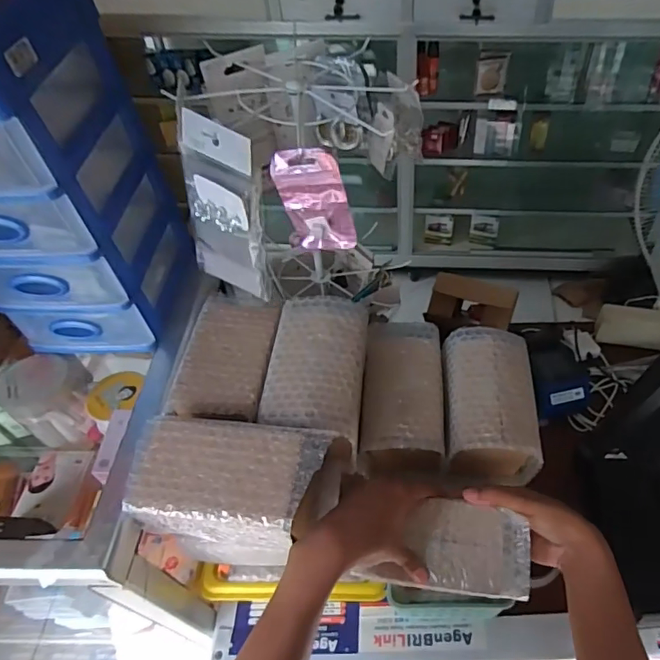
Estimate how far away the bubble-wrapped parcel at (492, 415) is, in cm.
56.9
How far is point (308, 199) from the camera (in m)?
0.44
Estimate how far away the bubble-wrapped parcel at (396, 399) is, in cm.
57.3
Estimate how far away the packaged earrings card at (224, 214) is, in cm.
46.0
